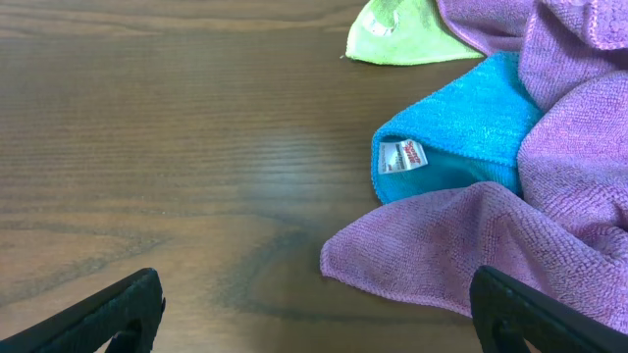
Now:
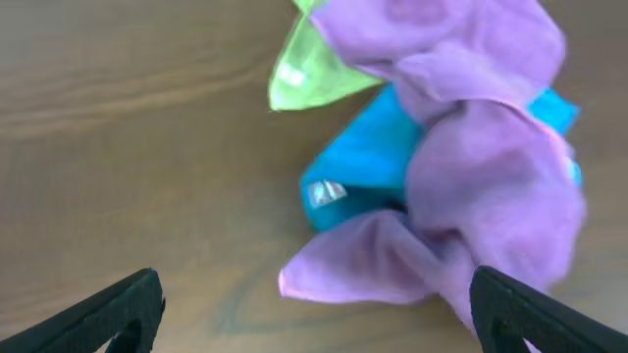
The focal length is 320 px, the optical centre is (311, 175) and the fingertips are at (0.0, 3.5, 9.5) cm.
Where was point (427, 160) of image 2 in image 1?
[566, 124]
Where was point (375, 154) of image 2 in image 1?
[476, 121]
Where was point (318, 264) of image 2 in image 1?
[382, 239]
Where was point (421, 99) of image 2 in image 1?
[558, 54]
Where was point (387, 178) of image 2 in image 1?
[491, 151]
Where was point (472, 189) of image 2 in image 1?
out of view
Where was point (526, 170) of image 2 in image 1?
out of view
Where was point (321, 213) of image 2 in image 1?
[389, 181]
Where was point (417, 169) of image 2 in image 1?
[549, 134]
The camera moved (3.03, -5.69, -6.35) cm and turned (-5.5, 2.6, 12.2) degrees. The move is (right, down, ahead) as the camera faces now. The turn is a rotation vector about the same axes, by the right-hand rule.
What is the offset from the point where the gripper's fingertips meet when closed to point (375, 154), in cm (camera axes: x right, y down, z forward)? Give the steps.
Match in image 1: (476, 121)
Lens distortion: small
Without the rotation = (476, 121) rotated by (5.5, -2.6, -12.2) degrees = (444, 58)
Disparity in y = 58 - 154 = -96 px
Pixels from centre = 58 - 175 = -117 px
Depth = (focal length × move down - pixels from centre × move ahead) / disparity = (320 × (-5.69) - (-117) × (-6.35)) / (-96) = (-1820.8 - 742.95) / (-96) = -2563.75 / (-96) = 26.7 cm
Right of the camera = (x - centre x) × depth / focal length = (375 - 311) × 26.7 / 320 = 5.3 cm
Down from the camera = (y - centre y) × depth / focal length = (154 - 175) × 26.7 / 320 = -1.8 cm
From the fingertips = (right, down, depth) - fingertips = (5.3, -1.8, 26.7) - (0.0, 3.5, 9.5) = (5.3, -5.3, 17.2) cm
Between the fingers? no
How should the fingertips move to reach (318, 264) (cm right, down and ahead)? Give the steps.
Match in image 1: (382, 239)
Lens distortion: small
Without the rotation = (382, 239) rotated by (5.5, -2.6, -12.2) degrees = (375, 193)
Disparity in y = 193 - 264 = -71 px
Pixels from centre = 193 - 175 = 18 px
Depth = (focal length × move down - pixels from centre × move ahead) / disparity = (320 × (-5.69) - 18 × (-6.35)) / (-71) = (-1820.8 - (-114.3)) / (-71) = -1706.5 / (-71) = 24.0 cm
Right of the camera = (x - centre x) × depth / focal length = (318 - 311) × 24.0 / 320 = 0.5 cm
Down from the camera = (y - centre y) × depth / focal length = (264 - 175) × 24.0 / 320 = 6.7 cm
From the fingertips = (right, down, depth) - fingertips = (0.5, 6.7, 24.0) - (0.0, 3.5, 9.5) = (0.5, 3.2, 14.5) cm
Between the fingers? no
